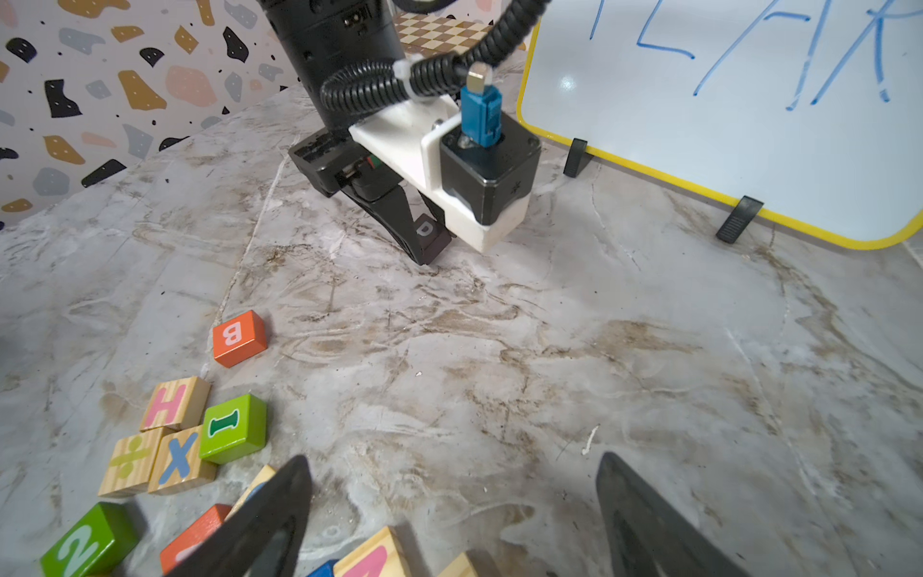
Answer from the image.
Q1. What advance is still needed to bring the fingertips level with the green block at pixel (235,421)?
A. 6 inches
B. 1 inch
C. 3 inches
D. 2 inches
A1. C.

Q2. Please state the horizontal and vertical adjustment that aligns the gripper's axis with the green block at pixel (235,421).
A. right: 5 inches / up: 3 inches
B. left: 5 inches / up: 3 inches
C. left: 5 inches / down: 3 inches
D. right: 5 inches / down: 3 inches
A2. C.

